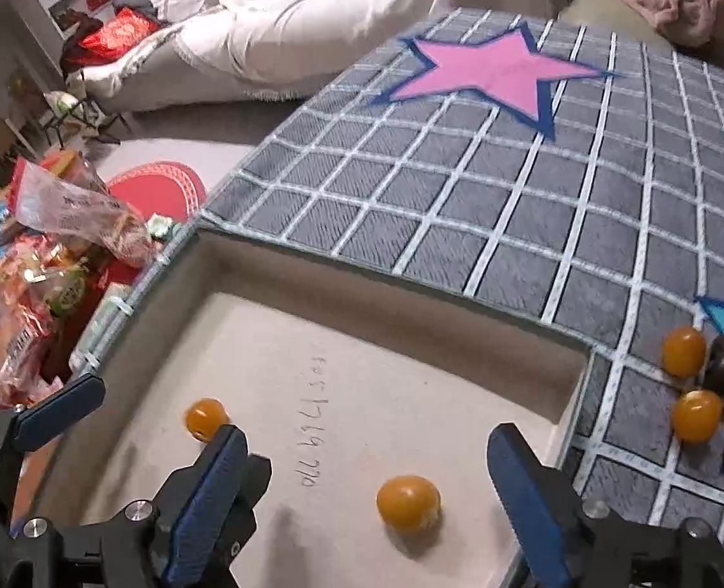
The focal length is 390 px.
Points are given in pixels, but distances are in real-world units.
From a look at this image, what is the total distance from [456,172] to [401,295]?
0.372 ft

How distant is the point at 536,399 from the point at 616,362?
43 mm

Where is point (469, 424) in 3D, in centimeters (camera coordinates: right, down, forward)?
(4.3, 5.1, 14.6)

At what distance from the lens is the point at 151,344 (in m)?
0.199

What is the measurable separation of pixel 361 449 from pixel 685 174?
26.4cm

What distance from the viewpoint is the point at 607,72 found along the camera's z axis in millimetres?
269

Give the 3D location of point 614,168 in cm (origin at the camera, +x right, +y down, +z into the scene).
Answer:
(15.8, -8.3, 20.3)

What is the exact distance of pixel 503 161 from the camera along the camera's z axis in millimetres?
226

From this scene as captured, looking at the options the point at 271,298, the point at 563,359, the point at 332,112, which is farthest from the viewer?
the point at 332,112

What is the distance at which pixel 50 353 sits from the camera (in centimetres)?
43.1

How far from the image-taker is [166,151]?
5.463 feet

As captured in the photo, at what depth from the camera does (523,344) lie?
0.438ft

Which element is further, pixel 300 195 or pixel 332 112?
pixel 332 112

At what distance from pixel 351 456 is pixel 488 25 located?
1.508 ft

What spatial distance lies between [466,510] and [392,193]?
17.7 centimetres

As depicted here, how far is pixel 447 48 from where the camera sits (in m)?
0.339

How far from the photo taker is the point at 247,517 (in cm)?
10.6

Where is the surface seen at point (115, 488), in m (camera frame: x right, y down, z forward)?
(-0.136, 0.103, 0.165)

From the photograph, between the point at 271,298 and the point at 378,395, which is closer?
the point at 378,395

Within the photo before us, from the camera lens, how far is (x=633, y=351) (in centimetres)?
14.3

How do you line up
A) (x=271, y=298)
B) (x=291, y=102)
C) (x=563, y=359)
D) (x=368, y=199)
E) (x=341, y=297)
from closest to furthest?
(x=563, y=359)
(x=341, y=297)
(x=271, y=298)
(x=368, y=199)
(x=291, y=102)

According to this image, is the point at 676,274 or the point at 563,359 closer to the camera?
the point at 563,359

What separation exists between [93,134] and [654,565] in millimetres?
2796
